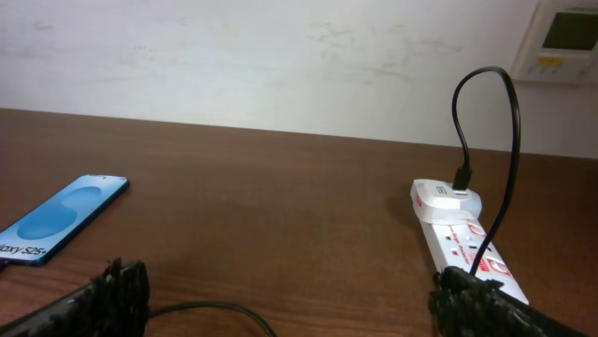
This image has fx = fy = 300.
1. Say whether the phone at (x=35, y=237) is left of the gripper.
yes
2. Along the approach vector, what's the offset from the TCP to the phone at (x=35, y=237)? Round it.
19 cm
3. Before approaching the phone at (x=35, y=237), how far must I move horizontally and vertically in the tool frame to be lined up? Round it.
28 cm left; 13 cm down
